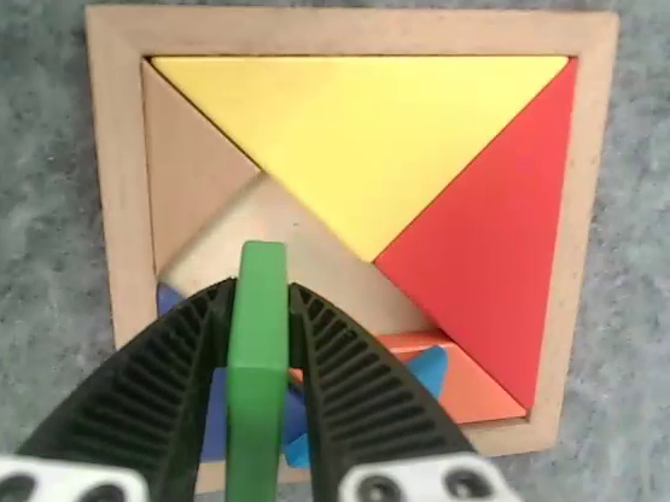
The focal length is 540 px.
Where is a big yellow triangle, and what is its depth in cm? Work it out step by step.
Position in the image: (365, 136)
Edge pixels: (359, 57), (359, 255)
Size in the image = 255 - 57 = 198 px
Real size ≈ 4.6 cm
Depth = focal length * real size / size in the image = 540 * 4.6 / 198 = 12.5 cm
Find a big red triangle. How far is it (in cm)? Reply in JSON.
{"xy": [472, 260], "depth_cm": 13.8}
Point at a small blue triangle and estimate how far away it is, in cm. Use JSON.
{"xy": [430, 366], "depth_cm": 13.9}
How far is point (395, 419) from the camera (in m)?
0.088
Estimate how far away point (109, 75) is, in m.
0.113
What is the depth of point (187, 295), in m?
0.135
